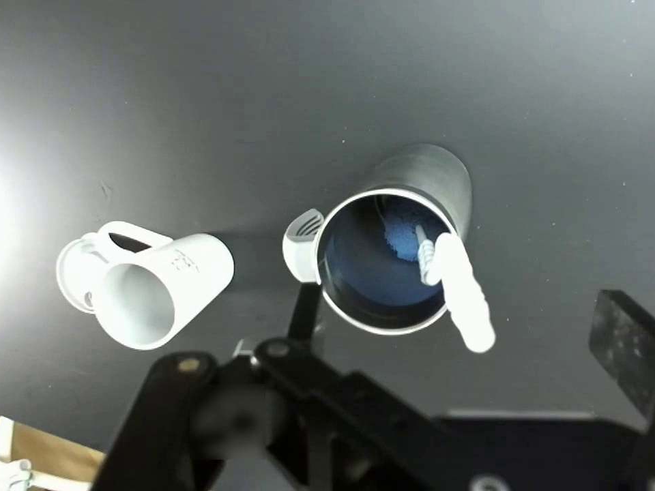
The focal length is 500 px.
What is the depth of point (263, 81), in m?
0.490
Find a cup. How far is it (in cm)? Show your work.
Location: (141, 307)
Edges: (107, 334), (212, 236)
Span in the image = √((212 − 107)² + (334 − 236)²) = 144 px
Real span ≈ 14.0 cm
Distance from the camera = focal length × real span / span in the image = 500 × 14.0 / 144 = 48.6 cm
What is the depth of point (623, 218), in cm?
46.1
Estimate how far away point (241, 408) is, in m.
0.112
